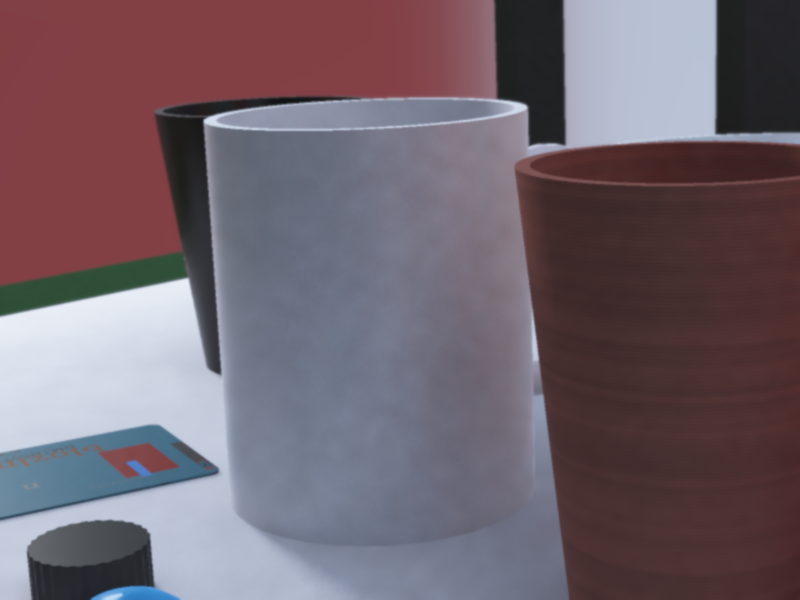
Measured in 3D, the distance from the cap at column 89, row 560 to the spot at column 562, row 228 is 5 inches.
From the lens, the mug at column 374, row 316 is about 13 inches away.
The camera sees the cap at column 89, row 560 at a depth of 12 inches.
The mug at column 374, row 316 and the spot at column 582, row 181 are 4 inches apart.
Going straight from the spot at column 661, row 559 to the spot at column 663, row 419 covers 1 inch.
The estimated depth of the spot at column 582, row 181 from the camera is 10 inches.
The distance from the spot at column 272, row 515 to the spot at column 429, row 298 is 3 inches.
